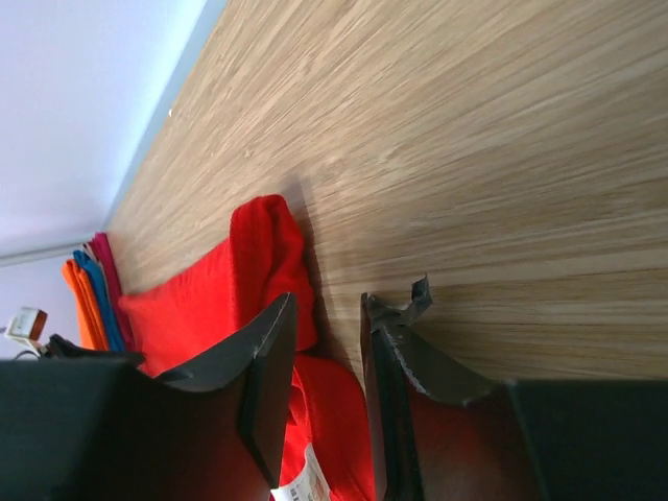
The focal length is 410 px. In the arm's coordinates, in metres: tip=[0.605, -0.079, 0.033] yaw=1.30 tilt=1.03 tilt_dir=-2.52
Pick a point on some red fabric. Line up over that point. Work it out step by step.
Red fabric: at (191, 312)
Spot straight below the gripper: (358, 290)
Gap right in the picture ≈ -0.205 m
Gap up in the picture ≈ -0.089 m
Picture right, in the arm's axes = (cos(yaw), sin(yaw)) = (cos(1.30), sin(1.30)) = (0.267, 0.964)
Picture up, in the arm's axes = (-sin(yaw), cos(yaw)) = (-0.964, 0.267)
Move = gap right · picture right + gap up · picture up = -0.205 · (0.267, 0.964) + (-0.089) · (-0.964, 0.267) = (0.031, -0.221) m
Target = tip + move = (0.605, -0.079) + (0.031, -0.221) = (0.636, -0.300) m
Length of the move = √(0.031² + (-0.221)²) = 0.223 m
Lined up already (within 0.02 m)? 0.223 ≥ 0.02, so no
